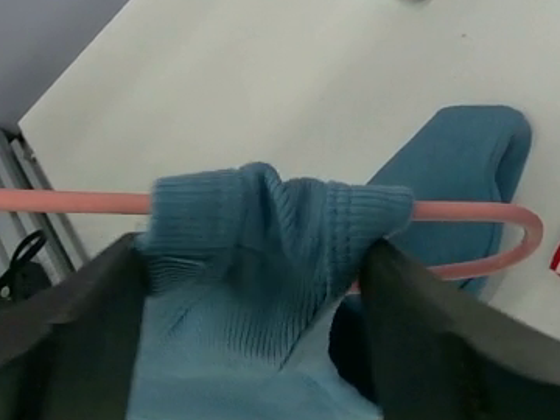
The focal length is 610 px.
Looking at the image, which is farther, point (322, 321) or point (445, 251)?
point (445, 251)

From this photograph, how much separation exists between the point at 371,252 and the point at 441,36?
35.6cm

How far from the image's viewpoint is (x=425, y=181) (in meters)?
0.41

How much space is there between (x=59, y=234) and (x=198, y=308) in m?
0.45

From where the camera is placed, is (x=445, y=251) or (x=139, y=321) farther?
(x=445, y=251)

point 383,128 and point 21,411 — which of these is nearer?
point 21,411

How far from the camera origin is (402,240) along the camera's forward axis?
0.41 metres

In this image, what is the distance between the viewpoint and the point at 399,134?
1.449 ft

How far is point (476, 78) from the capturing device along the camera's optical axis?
0.43m

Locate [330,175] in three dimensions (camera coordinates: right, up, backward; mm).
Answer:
(37, 27, -457)

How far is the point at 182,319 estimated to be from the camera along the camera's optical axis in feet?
0.54

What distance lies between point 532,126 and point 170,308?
32.0cm

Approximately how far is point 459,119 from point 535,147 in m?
0.05

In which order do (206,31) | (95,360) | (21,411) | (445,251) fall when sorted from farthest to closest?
1. (206,31)
2. (445,251)
3. (95,360)
4. (21,411)

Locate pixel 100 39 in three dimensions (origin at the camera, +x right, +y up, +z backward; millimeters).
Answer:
(-190, 180, -627)

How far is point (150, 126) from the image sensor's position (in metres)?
0.56

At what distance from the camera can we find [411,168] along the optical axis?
1.361 ft

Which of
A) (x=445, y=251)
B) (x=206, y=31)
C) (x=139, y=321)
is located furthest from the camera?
(x=206, y=31)

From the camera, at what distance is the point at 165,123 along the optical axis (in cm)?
54.9

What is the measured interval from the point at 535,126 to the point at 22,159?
50.9cm

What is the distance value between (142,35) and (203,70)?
0.10m

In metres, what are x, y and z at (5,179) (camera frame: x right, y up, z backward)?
(-0.289, 0.032, -0.627)

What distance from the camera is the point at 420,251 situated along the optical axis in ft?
1.31
